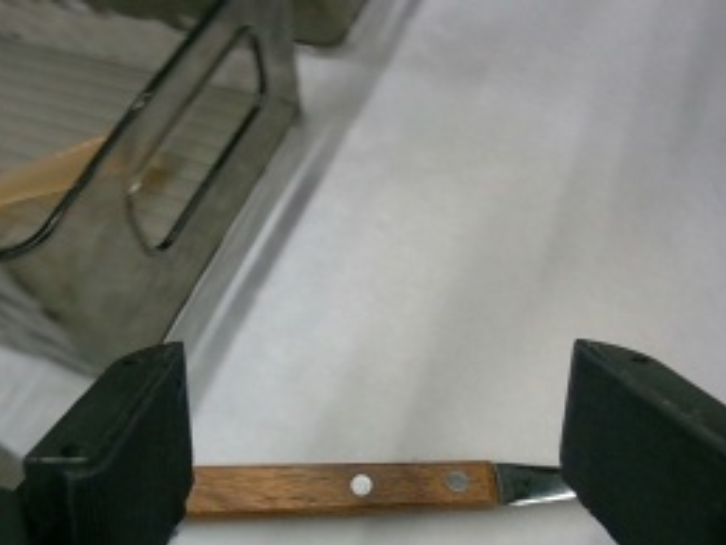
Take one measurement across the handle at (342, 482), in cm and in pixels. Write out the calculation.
Physical span ≈ 1.4 cm
Opposite edges: (342, 463), (343, 511)
Span in the image = √((343 - 342)² + (511 - 463)²) = 48 px
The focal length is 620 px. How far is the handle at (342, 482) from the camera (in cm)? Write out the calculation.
Depth = focal length · physical span / span in the image = 620 · 1.4 / 48 = 18.1 cm
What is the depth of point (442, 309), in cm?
21.6
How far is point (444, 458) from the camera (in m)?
0.189
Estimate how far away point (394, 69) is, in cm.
28.1
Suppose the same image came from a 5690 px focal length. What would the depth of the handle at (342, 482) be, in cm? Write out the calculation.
Depth = focal length · physical span / span in the image = 5690 · 1.4 / 48 = 166.0 cm
